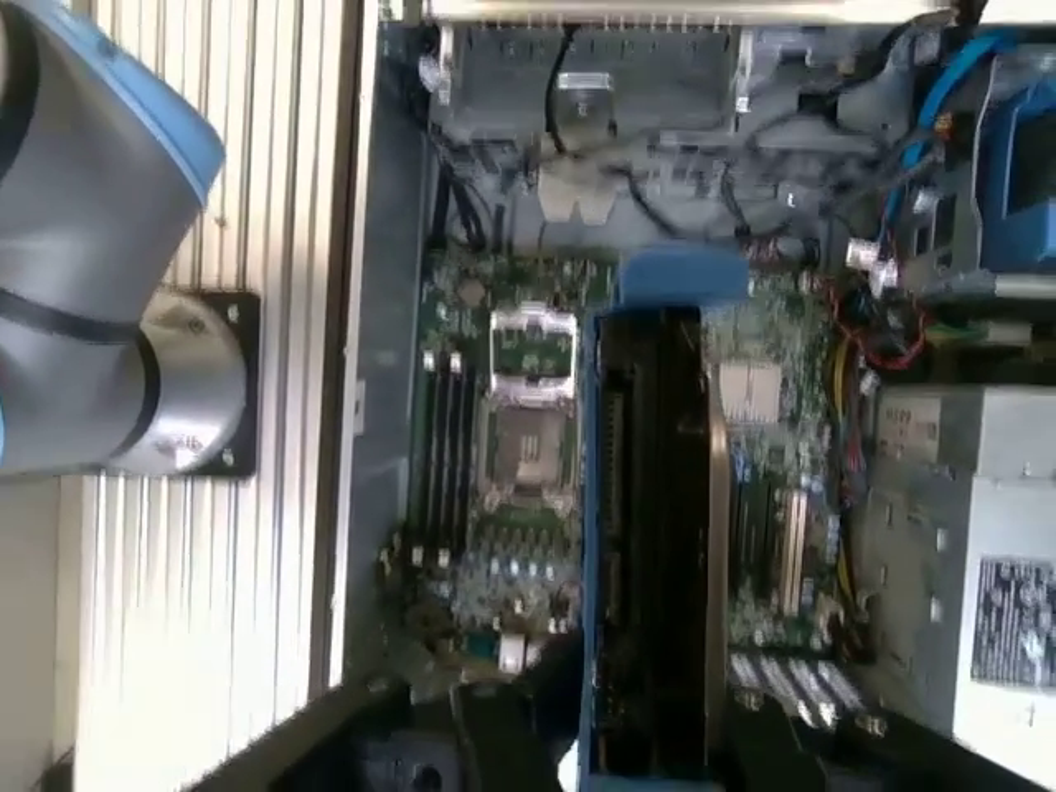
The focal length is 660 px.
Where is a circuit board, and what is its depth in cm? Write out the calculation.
Location: (764, 342)
Edges: (764, 276), (780, 646)
Apparent size = √((780 − 764)² + (646 − 276)²) = 370 px
Physical size ≈ 26.7 cm
Depth = focal length × physical size ÷ apparent size = 660 × 26.7 ÷ 370 = 47.6 cm
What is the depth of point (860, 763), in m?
0.105
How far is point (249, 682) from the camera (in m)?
0.521
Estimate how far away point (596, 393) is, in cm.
12.0
